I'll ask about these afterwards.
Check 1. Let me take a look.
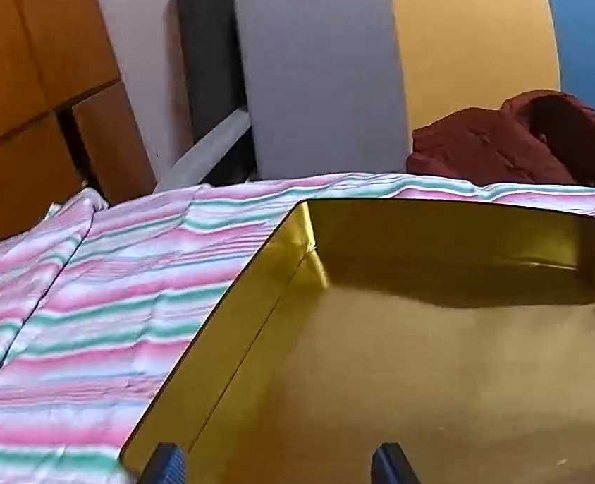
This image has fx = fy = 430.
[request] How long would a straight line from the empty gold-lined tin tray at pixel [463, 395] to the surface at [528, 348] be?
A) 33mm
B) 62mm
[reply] B)
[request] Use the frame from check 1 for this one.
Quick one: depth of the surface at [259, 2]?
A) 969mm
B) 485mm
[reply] A)
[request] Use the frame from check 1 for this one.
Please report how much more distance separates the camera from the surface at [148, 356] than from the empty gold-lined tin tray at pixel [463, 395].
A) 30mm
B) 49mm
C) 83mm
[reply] C)
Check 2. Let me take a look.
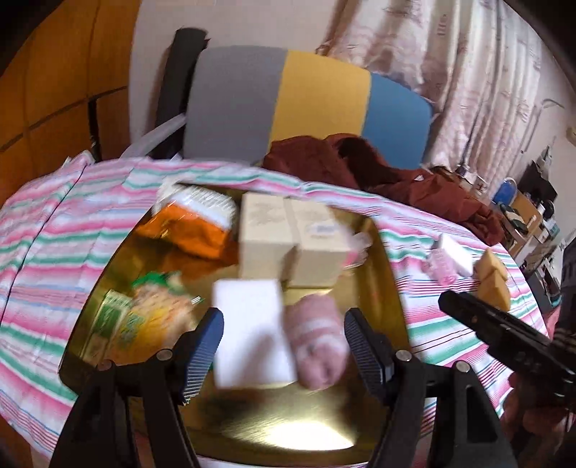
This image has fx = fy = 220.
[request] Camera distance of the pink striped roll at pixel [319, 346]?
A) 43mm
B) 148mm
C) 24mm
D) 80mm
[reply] B)
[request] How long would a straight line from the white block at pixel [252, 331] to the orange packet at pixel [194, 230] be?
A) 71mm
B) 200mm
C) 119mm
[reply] C)
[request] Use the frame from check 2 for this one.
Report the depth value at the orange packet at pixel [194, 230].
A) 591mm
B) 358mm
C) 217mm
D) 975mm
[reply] C)
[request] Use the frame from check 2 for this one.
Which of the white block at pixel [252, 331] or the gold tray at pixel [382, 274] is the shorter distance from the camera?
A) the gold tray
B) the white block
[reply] B)
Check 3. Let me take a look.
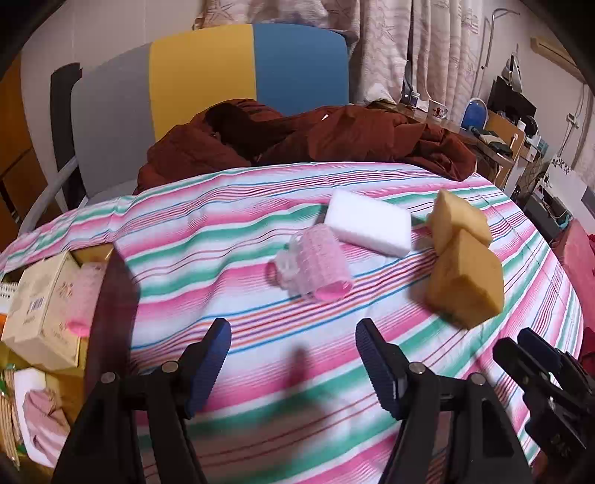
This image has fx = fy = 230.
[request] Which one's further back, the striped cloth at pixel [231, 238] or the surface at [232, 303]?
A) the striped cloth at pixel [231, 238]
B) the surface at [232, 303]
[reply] A)
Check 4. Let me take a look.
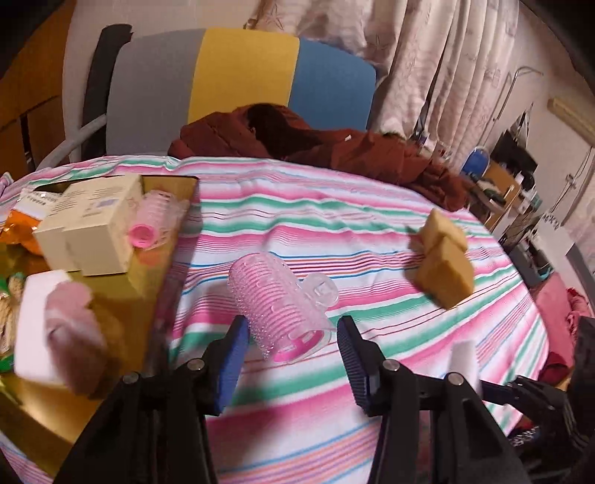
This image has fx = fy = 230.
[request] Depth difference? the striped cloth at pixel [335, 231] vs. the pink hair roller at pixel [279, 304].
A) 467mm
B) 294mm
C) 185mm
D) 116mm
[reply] C)
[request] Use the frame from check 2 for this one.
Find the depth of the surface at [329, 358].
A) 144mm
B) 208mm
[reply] A)
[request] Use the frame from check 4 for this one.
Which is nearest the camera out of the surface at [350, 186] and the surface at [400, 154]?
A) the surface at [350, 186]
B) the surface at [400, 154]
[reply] A)
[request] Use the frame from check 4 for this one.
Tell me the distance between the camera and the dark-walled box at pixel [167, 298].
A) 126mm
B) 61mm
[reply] A)
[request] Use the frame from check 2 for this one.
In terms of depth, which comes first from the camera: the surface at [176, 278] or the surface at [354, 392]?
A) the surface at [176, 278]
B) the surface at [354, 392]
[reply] B)
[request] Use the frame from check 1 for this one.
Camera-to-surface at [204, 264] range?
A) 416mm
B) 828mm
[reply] A)
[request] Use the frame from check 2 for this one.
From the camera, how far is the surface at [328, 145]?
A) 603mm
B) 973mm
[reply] A)
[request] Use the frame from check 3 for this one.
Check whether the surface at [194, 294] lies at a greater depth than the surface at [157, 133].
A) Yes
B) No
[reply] B)
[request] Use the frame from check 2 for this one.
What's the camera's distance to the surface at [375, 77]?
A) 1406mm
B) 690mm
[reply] B)
